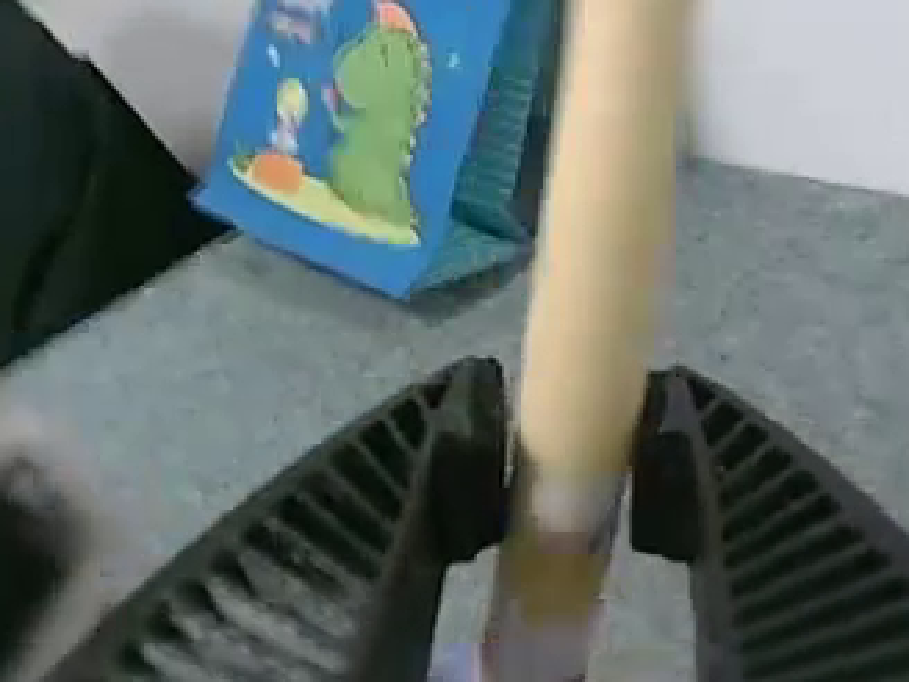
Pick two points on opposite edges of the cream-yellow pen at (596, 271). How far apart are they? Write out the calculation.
True span ≈ 1.2 cm
Edges: (533, 263), (660, 280)
Span in pixels = √((660 − 533)² + (280 − 263)²) = 128 px
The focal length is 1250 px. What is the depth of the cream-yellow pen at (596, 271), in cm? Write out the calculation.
Depth = focal length × true span / span in pixels = 1250 × 1.2 / 128 = 11.7 cm
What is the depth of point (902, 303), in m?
0.483
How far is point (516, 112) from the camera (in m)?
0.566
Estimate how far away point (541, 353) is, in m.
0.119
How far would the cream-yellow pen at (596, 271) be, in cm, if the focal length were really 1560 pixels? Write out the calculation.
Depth = focal length × true span / span in pixels = 1560 × 1.2 / 128 = 14.6 cm
